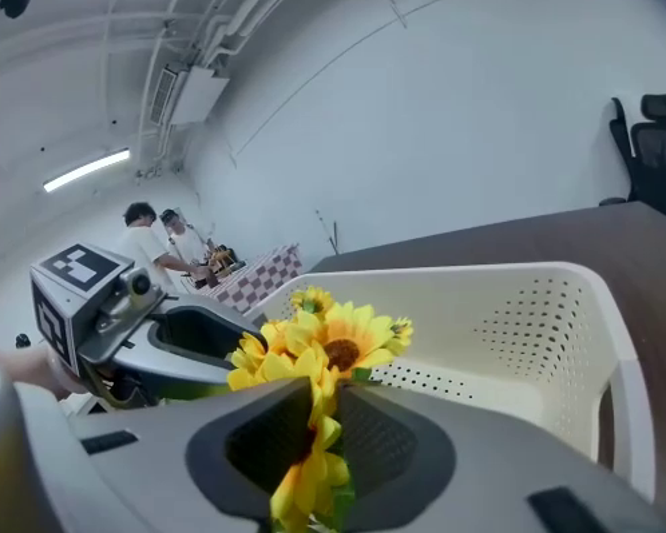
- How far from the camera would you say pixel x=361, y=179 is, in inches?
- 68.1 in
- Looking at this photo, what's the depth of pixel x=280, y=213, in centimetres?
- 249.9 cm
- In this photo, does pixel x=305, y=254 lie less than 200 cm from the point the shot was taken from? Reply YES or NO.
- NO
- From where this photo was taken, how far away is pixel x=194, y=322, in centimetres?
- 16.4 cm
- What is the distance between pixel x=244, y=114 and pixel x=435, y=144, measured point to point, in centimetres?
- 210.5 cm
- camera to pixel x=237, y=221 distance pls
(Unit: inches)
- 123.7 in
